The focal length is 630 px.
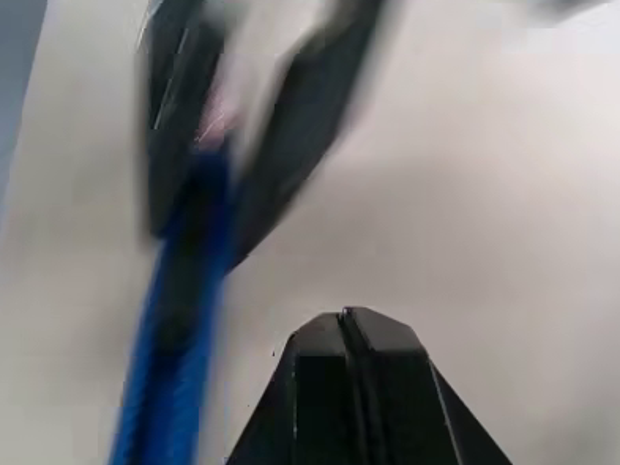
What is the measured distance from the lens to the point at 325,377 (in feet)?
0.230

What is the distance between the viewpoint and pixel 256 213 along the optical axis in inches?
5.02

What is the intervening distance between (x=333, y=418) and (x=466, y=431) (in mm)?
15

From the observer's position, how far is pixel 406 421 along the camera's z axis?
0.066 metres

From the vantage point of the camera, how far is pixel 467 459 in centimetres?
6.3

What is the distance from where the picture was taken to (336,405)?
0.218 ft

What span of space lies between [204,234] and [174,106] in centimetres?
2.8

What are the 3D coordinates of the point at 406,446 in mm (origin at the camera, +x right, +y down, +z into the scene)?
(10, 22, 63)

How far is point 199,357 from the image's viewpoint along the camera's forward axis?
0.381 feet

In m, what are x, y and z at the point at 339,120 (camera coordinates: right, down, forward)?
(0.006, -0.022, 0.126)

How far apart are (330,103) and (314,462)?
0.080 meters

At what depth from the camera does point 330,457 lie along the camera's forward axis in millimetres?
61

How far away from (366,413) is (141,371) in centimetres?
6.1

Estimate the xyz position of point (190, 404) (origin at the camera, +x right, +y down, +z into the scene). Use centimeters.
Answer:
(-2.2, 3.1, 11.1)

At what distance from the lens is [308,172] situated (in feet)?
0.416

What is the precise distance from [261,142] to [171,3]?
3.0cm

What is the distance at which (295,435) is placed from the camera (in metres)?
0.062
